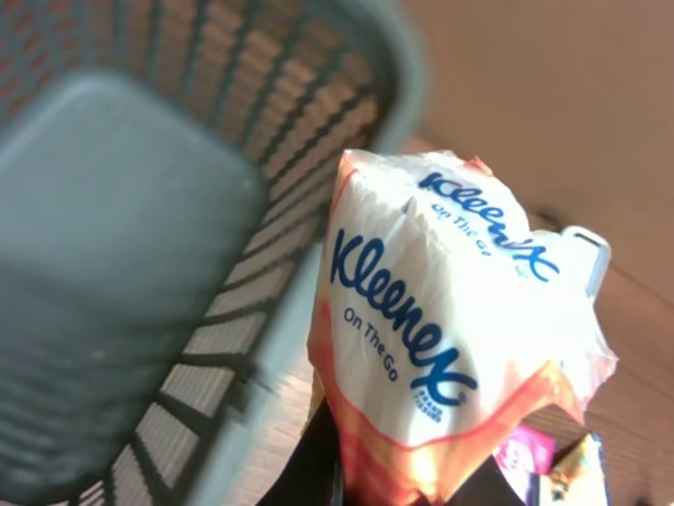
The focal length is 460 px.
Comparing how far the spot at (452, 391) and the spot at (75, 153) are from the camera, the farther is the spot at (75, 153).
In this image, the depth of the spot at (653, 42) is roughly 0.404m.
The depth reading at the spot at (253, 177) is 0.506m.
